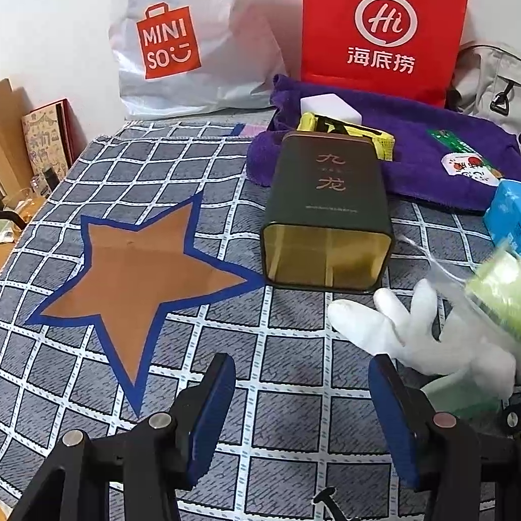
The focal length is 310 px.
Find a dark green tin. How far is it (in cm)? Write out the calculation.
Location: (327, 204)
Edge pixels: (266, 207), (389, 217)
Apparent size = sqrt((389 - 266)^2 + (217 - 207)^2) = 123 px
True size: about 7.4 cm
Depth = focal length * true size / apparent size = 310 * 7.4 / 123 = 18.7 cm
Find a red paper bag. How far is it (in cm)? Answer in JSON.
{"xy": [383, 22], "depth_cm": 29.6}
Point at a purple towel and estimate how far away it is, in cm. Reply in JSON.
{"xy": [428, 153], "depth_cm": 34.2}
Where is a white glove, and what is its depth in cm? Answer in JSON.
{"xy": [413, 329], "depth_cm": 18.2}
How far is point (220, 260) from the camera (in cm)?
22.8
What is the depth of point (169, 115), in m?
0.371
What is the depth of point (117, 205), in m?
0.261
